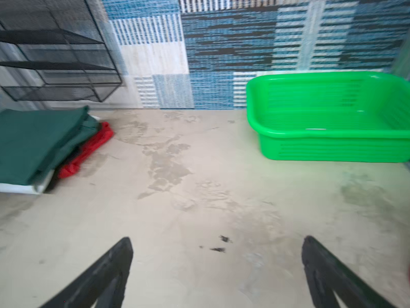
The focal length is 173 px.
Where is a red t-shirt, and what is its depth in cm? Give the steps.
Position in the image: (88, 151)
Endpoints: (63, 177), (109, 126)
Size in pixels = √((109 − 63)² + (177 − 126)²) = 69 px
Actual size ≈ 17.4 cm
Depth = focal length × actual size / size in pixels = 173 × 17.4 / 69 = 43.6 cm
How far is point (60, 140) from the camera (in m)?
0.382
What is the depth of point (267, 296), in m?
0.224
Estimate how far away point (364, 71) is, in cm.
45.4
